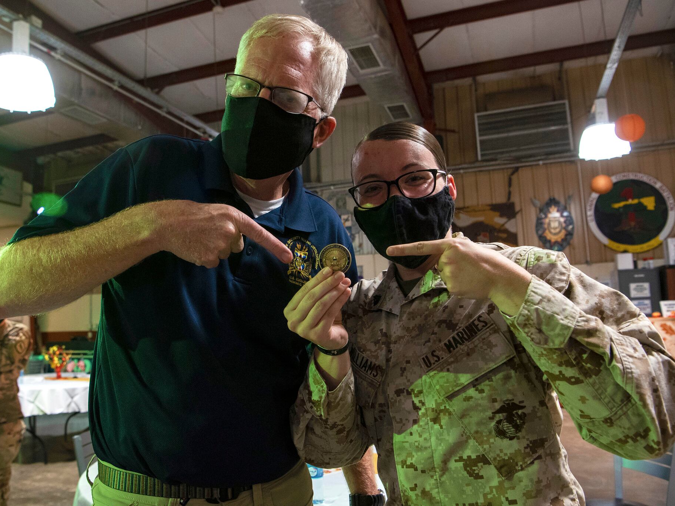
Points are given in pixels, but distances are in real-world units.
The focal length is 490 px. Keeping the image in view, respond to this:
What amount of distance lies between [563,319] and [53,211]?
1307 millimetres

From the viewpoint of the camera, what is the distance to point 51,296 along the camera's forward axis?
1.19 metres

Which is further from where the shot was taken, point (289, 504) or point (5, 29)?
point (5, 29)

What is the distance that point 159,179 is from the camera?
4.69ft

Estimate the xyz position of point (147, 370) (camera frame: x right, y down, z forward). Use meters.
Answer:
(-0.53, 0.32, 1.33)

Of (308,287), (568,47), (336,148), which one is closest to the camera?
(308,287)

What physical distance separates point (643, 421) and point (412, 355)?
0.56 metres

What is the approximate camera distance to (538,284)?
1112mm

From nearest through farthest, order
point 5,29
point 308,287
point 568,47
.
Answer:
point 308,287, point 5,29, point 568,47

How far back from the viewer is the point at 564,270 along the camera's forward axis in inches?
50.0

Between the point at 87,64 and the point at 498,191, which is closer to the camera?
the point at 87,64

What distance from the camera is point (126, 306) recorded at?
1372 millimetres

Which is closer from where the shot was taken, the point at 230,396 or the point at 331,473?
the point at 230,396

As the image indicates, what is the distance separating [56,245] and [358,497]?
131cm

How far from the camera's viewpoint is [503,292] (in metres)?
1.12

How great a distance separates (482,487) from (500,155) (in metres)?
8.68

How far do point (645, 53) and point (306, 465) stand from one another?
395 inches

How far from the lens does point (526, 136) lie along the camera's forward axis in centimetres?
908

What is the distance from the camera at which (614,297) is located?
48.0 inches

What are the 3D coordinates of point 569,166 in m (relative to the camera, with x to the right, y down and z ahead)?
(4.24, -1.60, 9.05)

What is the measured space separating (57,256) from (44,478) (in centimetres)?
590

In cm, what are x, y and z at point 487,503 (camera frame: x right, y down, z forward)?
(37, 62, 122)

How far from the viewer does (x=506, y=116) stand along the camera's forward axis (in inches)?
359
